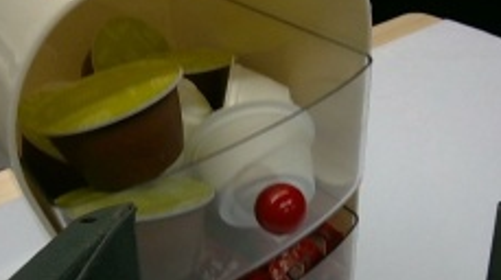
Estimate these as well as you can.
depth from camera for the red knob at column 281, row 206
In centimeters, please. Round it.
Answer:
In camera coordinates, the red knob at column 281, row 206 has a depth of 15 centimeters.
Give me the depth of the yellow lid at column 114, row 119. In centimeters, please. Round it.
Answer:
Seen from the camera, the yellow lid at column 114, row 119 lies at a depth of 14 centimeters.
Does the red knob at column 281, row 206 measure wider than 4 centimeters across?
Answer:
No.
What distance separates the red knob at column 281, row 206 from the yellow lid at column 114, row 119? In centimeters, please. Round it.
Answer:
The distance from the red knob at column 281, row 206 to the yellow lid at column 114, row 119 is 6 centimeters.
